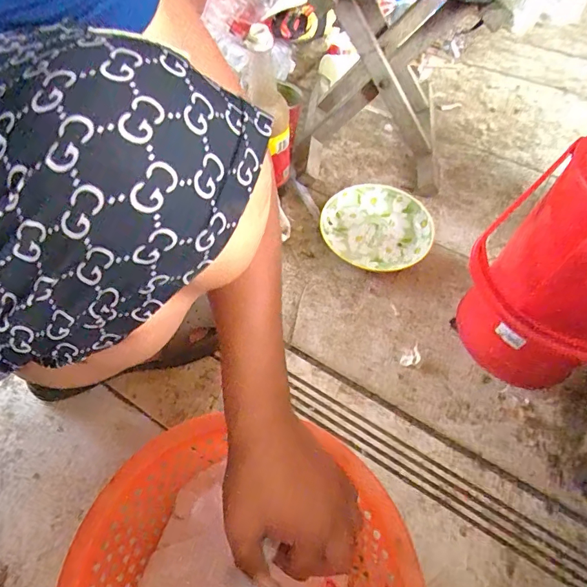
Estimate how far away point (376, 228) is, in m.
0.668
